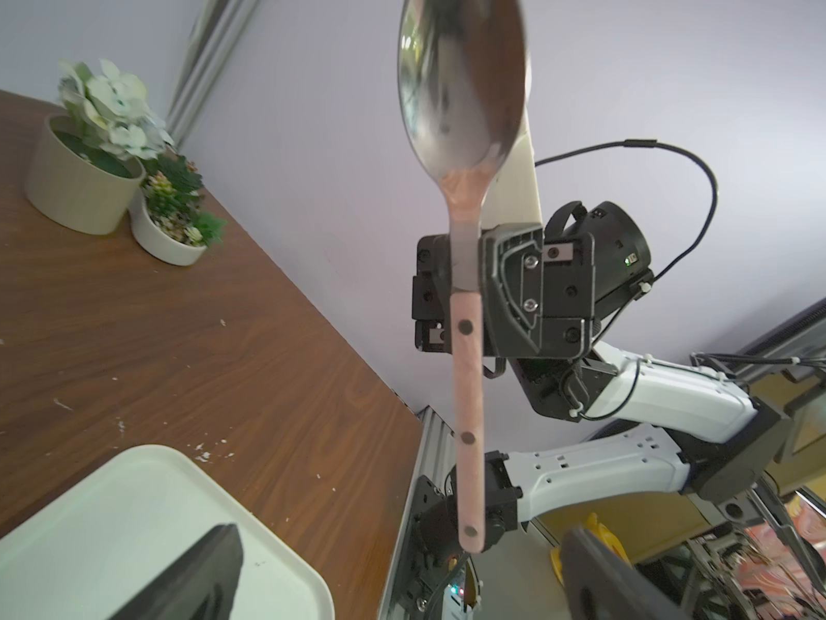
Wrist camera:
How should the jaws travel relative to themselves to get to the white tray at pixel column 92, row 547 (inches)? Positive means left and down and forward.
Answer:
(8.4, 5.7, 3.7)
